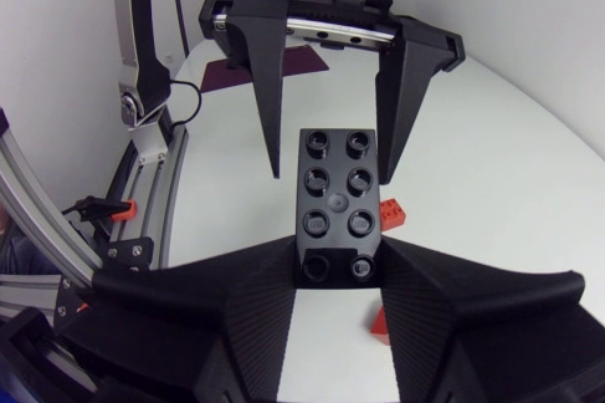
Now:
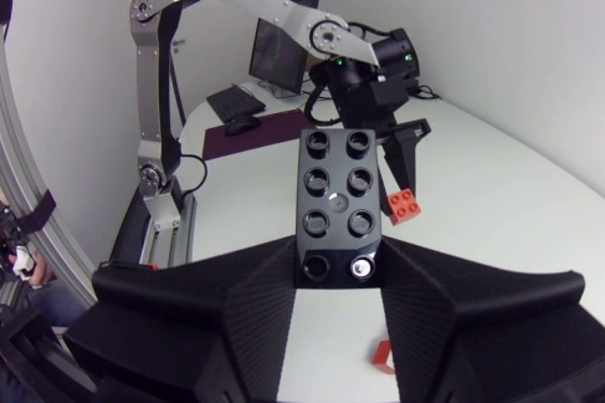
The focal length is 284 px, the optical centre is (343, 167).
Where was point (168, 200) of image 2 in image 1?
[154, 131]
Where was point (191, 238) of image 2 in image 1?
[178, 174]
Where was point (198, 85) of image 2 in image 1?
hidden
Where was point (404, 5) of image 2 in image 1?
out of view
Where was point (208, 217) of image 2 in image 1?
[199, 153]
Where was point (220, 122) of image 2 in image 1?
[223, 56]
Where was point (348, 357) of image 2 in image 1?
[345, 326]
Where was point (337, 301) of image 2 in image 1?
hidden
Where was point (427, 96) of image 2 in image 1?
hidden
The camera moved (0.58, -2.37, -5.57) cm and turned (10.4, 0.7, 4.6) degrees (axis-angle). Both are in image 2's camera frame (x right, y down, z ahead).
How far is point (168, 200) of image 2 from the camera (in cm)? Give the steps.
In image 1: (154, 131)
Lens distortion: too large to triangulate
Estimated depth ≈ 42.3 cm
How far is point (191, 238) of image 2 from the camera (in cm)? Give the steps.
In image 1: (178, 174)
Lens distortion: too large to triangulate
Estimated depth ≈ 44.8 cm
